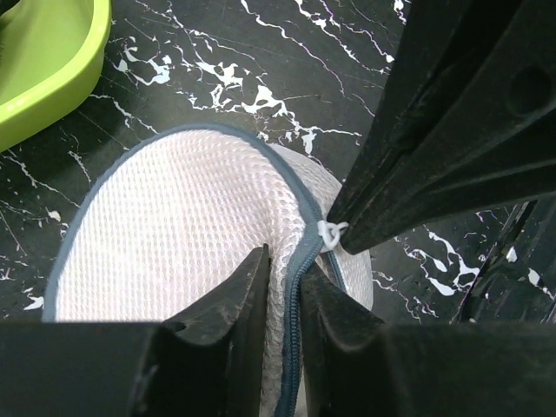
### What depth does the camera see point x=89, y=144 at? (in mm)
roughly 281 mm

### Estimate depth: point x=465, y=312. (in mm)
roughly 318 mm

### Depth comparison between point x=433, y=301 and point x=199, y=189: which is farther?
point x=433, y=301

